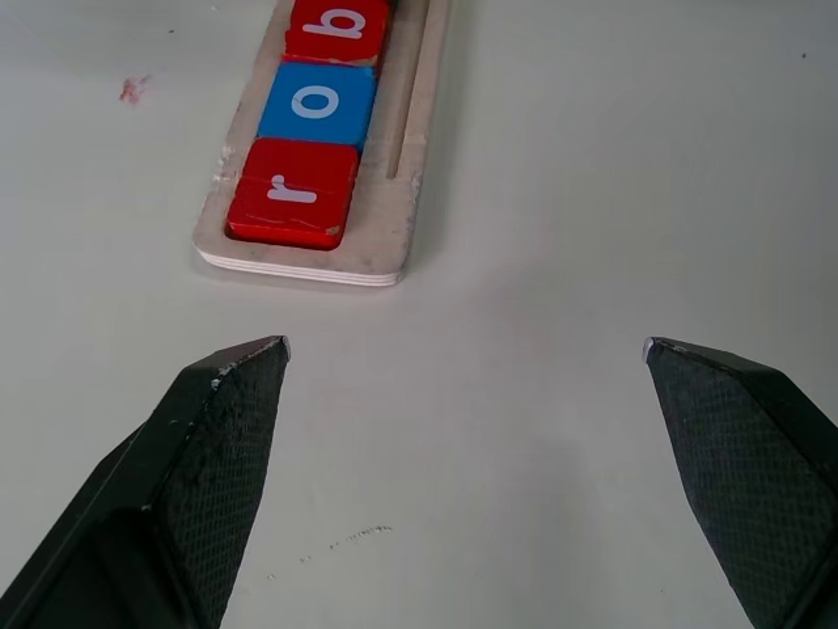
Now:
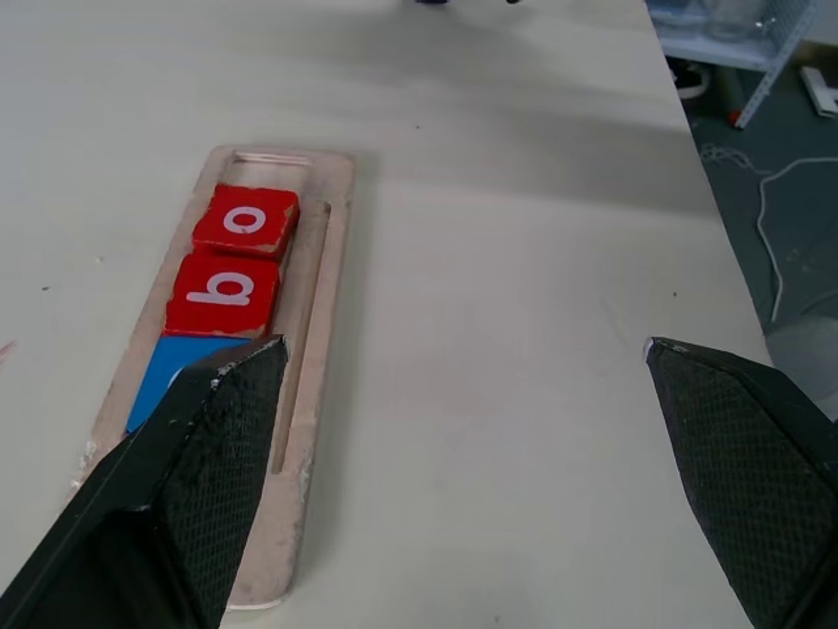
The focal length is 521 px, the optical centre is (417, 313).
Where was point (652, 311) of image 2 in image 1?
[772, 68]
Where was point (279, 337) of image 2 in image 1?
on the gripper
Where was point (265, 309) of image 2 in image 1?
[375, 46]
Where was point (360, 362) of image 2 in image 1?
[466, 98]
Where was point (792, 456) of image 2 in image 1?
on the gripper
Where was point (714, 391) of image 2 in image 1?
on the gripper
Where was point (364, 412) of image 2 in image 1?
[470, 139]
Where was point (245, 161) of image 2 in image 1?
out of view
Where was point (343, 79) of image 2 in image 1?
out of view
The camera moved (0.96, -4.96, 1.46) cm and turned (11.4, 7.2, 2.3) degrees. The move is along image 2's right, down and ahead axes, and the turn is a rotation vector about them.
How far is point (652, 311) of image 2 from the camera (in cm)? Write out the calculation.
In image 1: (772, 68)
Lens distortion: small
Without the rotation = (772, 68) rotated by (-11.4, -7.2, -2.3) degrees = (657, 186)
Shift in y = 186 - 311 = -125 px
Pixels from centre = 186 - 313 = -127 px
Depth = (focal length · move down - pixels from centre · move ahead) / shift = (521 · (-4.96) - (-127) · 1.46) / (-125) = (-2584.16 - (-185.42)) / (-125) = -2398.74 / (-125) = 19.2 cm
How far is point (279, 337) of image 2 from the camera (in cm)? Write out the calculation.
In image 1: it moves with the camera, so can't triangulate
Depth ≈ 9.8 cm
